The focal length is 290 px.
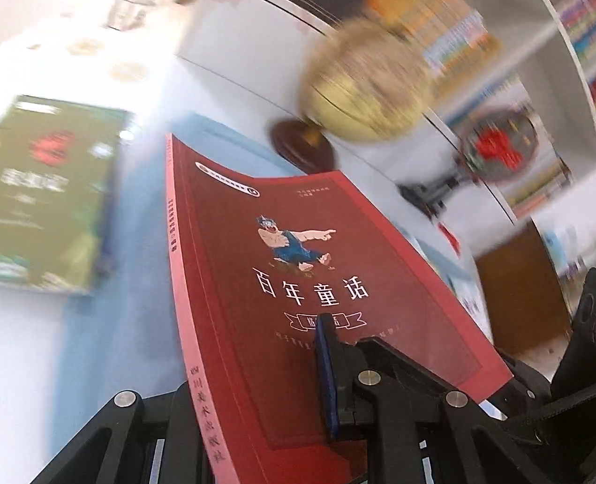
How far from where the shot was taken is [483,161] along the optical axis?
526 mm

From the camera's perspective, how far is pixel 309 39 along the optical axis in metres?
0.39

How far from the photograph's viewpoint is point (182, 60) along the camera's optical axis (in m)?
0.41

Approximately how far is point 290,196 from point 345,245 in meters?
0.06

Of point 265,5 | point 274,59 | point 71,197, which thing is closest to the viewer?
point 71,197

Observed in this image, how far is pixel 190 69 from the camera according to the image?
1.330 feet

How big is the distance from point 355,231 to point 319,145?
0.987 ft

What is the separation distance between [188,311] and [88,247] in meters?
0.15

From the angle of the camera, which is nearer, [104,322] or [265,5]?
[104,322]

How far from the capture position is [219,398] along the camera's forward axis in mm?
67

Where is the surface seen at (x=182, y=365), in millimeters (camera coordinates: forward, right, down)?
(197, -90, 96)

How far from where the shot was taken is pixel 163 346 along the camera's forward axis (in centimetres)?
19.6

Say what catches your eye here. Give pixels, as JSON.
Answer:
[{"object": "green book", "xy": [30, 198]}]

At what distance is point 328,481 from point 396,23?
584 millimetres

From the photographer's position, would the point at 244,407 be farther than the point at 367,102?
No

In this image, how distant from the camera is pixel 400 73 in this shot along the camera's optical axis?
0.28m

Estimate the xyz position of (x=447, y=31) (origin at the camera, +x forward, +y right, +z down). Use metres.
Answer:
(0.373, 0.279, -0.392)

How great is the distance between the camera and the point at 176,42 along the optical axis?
38.5 centimetres
